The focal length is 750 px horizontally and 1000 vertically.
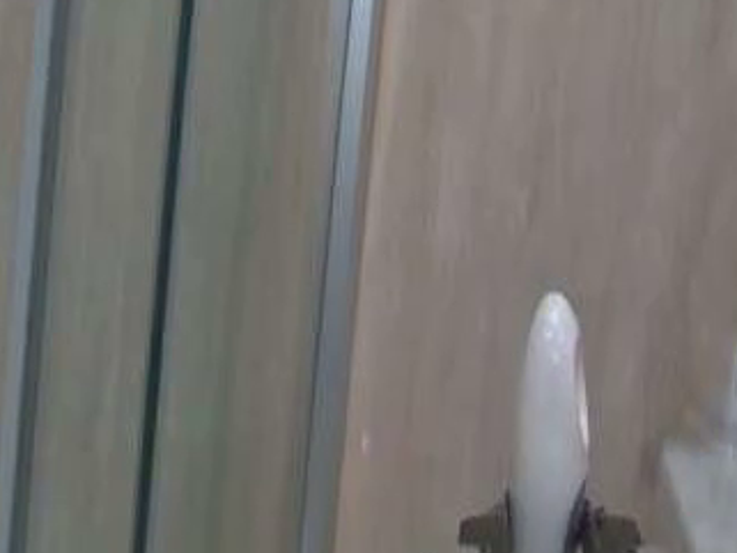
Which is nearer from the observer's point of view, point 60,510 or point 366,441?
point 60,510

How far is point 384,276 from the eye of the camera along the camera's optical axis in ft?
2.630

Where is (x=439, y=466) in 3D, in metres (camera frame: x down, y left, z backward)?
(0.151, -0.076, -0.785)

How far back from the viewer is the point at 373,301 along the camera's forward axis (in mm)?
804

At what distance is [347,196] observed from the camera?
0.782 metres

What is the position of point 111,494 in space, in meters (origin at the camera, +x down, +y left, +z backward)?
(0.089, 0.136, -0.436)

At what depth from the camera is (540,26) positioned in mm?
774

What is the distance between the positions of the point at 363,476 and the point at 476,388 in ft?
0.452

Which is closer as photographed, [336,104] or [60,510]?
[60,510]

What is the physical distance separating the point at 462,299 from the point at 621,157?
0.202m

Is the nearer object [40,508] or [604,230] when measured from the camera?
[40,508]

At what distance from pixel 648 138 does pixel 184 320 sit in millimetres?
502

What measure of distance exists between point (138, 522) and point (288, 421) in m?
0.295

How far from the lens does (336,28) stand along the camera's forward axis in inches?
30.46

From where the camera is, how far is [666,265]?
29.29 inches

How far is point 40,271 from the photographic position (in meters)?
0.409

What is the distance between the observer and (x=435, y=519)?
0.779 meters

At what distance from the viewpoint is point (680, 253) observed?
2.432 feet

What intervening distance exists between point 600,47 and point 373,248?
0.290 metres

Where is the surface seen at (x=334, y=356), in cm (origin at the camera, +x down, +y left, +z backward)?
(6.2, 3.2, -78.4)

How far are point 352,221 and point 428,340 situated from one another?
12.1 centimetres
